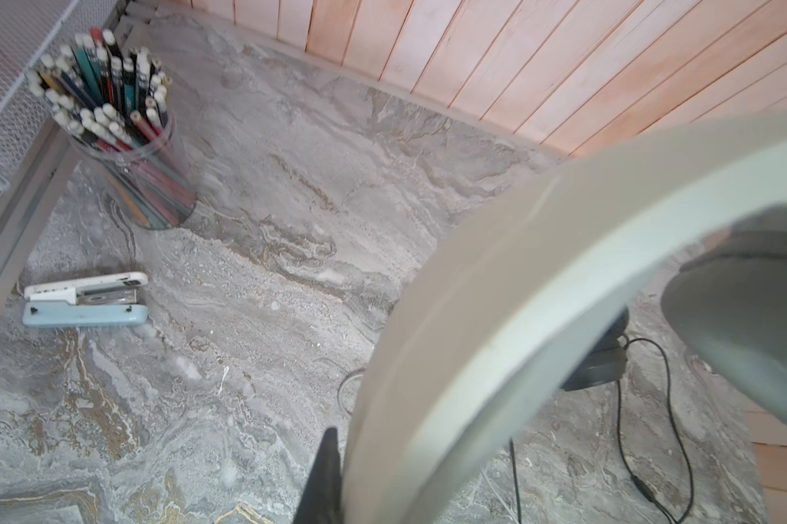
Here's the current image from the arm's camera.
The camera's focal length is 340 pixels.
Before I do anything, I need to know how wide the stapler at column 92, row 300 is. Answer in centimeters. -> 4.6 cm
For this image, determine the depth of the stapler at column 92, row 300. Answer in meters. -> 0.345 m
